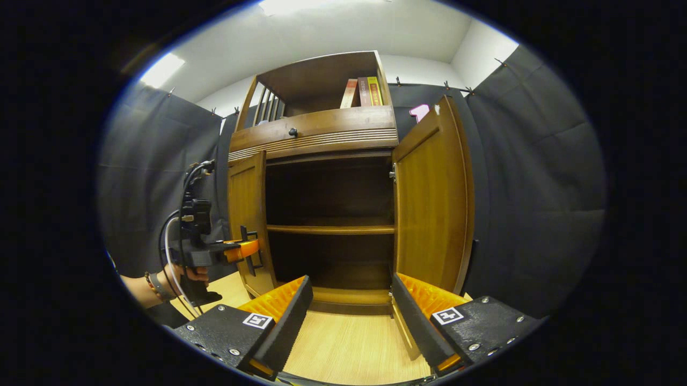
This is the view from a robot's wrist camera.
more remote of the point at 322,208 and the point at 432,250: The point at 322,208.
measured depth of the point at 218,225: 43.4 in.
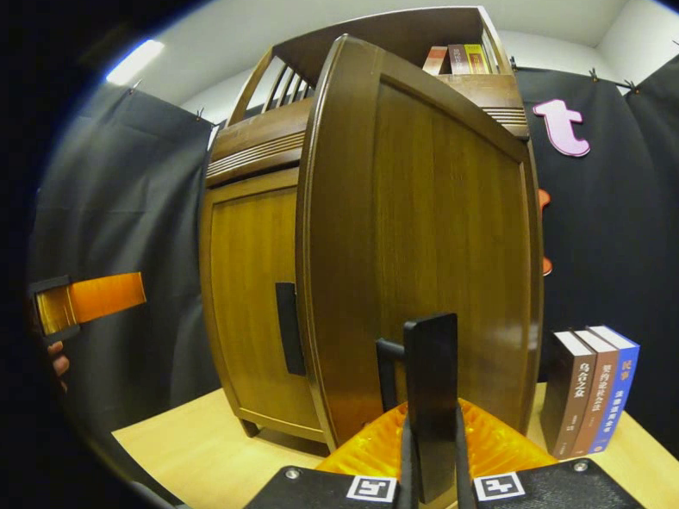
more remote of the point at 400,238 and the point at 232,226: The point at 232,226.
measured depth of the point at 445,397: 4.2 in.
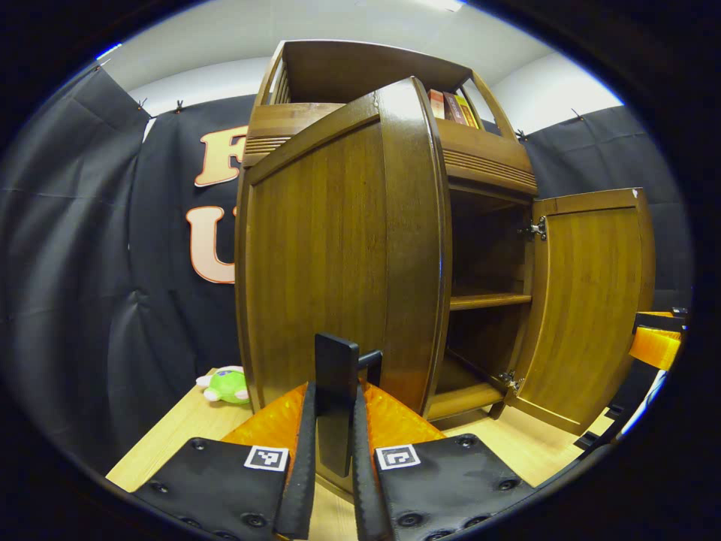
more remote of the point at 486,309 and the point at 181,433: The point at 486,309.
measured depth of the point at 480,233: 23.9 in.
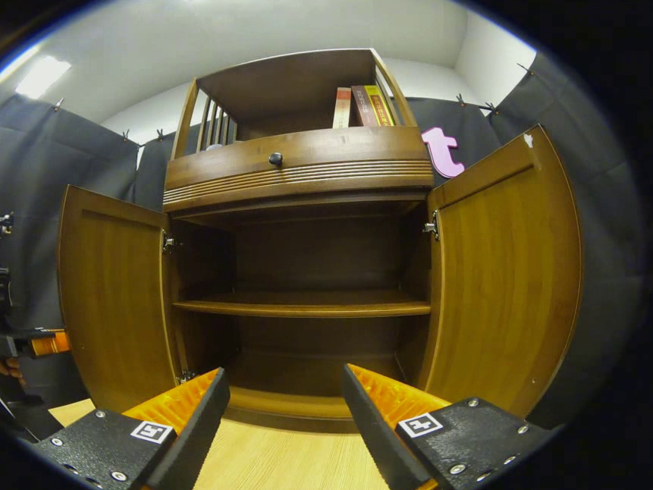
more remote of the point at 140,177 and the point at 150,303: The point at 140,177.
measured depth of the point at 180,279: 20.9 in.
